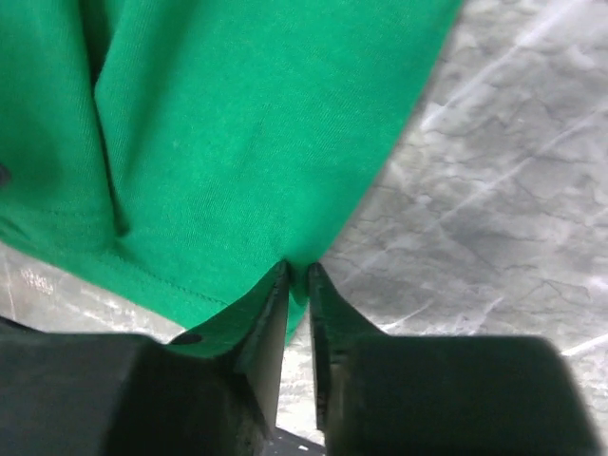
[INFO] pixel <34, 205> depth from viewpoint: 153 millimeters
[INFO] pixel <327, 60> depth (from camera): 105 millimeters
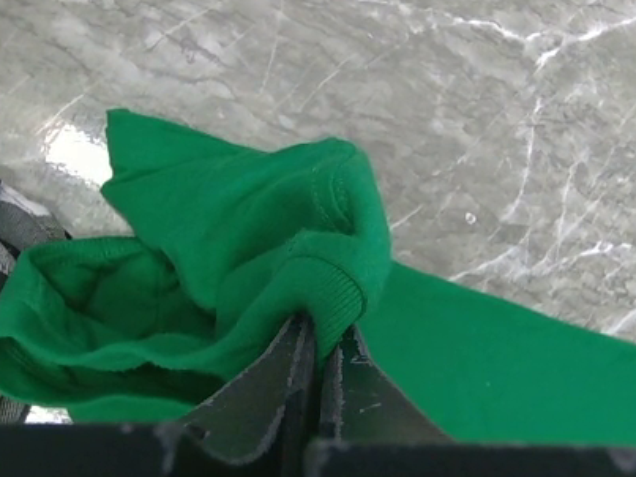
[INFO] pixel <526, 379> depth from viewpoint: 380 millimeters
[INFO] pixel <458, 370> depth (from camera): 368 millimeters
